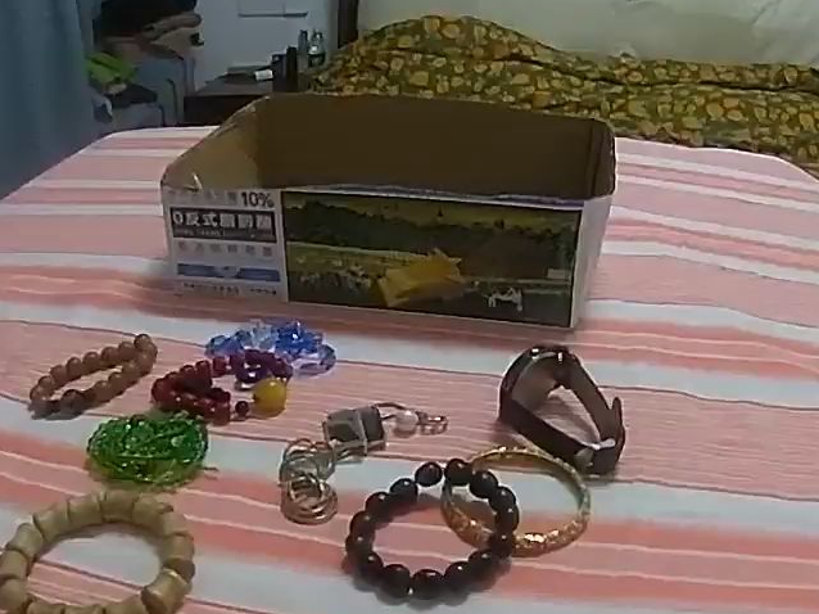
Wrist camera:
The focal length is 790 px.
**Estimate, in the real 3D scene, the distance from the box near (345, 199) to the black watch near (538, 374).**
The black watch near (538, 374) lies at a distance from the box near (345, 199) of about 6.4 inches.

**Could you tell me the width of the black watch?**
For the black watch, the width is 2.7 inches.

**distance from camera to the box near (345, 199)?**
The distance between the lens and the box near (345, 199) is 17.9 inches.

